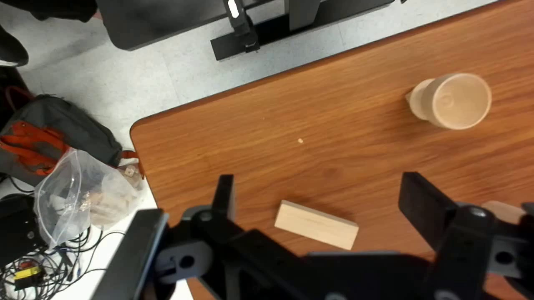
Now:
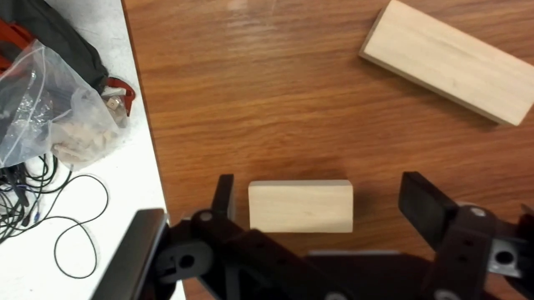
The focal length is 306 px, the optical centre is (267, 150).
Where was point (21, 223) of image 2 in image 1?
[66, 279]
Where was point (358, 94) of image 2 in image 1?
[282, 236]
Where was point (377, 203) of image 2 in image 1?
hidden
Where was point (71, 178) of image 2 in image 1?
[102, 236]
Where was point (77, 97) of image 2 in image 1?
[105, 181]
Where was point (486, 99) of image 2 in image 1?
[336, 240]
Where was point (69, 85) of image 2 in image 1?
[99, 176]
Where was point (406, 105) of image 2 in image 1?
[306, 238]
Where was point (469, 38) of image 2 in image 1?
[322, 216]
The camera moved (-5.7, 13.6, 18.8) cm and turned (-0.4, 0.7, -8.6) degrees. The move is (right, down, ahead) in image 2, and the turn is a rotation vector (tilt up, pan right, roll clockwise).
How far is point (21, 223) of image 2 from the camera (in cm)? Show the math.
In image 1: (66, 279)
Lens distortion: small
With the camera's turn undone = (66, 279) rotated by (0.4, -0.7, 8.6) degrees = (44, 246)
Disparity in x = 44 - 21 = 23 px
Pixels from centre = 44 - 267 = -223 px
Depth = (focal length · move right - pixels from centre · move ahead) / disparity = (306 · (-5.7) - (-223) · 18.8) / 23 = (-1744.2 - (-4192.4)) / 23 = 2448.2 / 23 = 106.4 cm
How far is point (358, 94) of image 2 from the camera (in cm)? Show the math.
In image 1: (282, 236)
Lens distortion: small
With the camera's turn undone = (282, 236) rotated by (0.4, -0.7, 8.6) degrees = (265, 235)
Disparity in y = 235 - 94 = 141 px
Pixels from centre = 235 - 150 = 85 px
Depth = (focal length · move down - pixels from centre · move ahead) / disparity = (306 · 13.6 - 85 · 18.8) / 141 = (4161.6 - 1598) / 141 = 2563.6 / 141 = 18.2 cm
